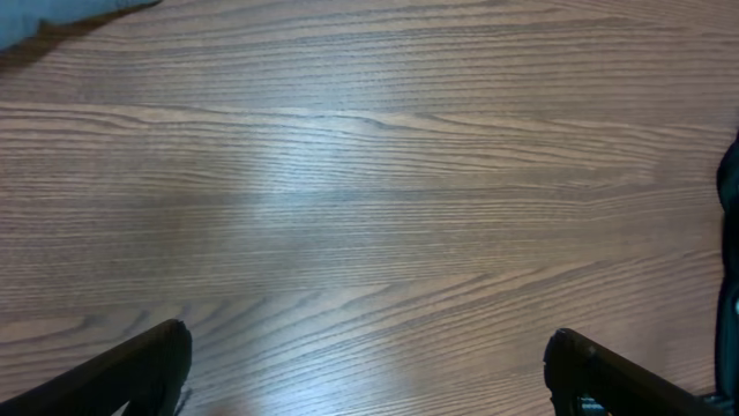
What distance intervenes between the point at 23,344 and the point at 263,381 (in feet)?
0.60

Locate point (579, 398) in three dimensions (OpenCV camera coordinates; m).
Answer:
(0.046, 0.042, 0.082)

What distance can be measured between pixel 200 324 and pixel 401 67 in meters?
0.29

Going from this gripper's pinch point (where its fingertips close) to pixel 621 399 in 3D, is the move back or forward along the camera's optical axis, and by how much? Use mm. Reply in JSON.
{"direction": "back", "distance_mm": 27}

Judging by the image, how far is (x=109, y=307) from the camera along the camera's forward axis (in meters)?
0.29

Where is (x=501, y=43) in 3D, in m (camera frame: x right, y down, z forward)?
(0.135, -0.170, 0.384)

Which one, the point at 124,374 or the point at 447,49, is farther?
the point at 447,49

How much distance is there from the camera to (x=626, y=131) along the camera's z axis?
1.459ft

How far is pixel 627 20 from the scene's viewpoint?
17.05 inches

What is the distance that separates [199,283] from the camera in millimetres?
313

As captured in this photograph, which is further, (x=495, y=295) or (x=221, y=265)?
(x=495, y=295)

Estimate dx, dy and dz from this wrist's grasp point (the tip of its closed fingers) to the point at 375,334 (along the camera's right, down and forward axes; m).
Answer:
(0.006, 0.088, 0.269)

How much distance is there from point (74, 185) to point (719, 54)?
2.400ft

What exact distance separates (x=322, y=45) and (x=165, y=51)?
126 millimetres

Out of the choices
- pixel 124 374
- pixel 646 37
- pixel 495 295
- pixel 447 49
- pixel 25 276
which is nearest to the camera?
pixel 124 374

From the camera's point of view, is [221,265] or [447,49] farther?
[447,49]

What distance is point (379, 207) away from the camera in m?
0.36

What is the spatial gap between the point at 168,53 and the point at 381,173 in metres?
0.20

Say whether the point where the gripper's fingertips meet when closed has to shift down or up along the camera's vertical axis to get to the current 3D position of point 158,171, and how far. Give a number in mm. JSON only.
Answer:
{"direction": "up", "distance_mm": 63}

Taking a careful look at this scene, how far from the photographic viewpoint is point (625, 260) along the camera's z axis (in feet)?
1.51

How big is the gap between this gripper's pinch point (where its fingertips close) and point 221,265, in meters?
0.26

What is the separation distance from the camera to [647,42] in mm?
445

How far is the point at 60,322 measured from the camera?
0.933 ft

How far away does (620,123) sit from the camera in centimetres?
44.1

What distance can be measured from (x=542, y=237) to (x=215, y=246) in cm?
33.8

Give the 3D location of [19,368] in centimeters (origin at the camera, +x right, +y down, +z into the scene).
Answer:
(-26.4, 11.9, 27.9)

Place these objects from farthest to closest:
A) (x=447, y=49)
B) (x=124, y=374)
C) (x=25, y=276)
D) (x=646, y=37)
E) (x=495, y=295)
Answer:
(x=646, y=37)
(x=495, y=295)
(x=447, y=49)
(x=25, y=276)
(x=124, y=374)
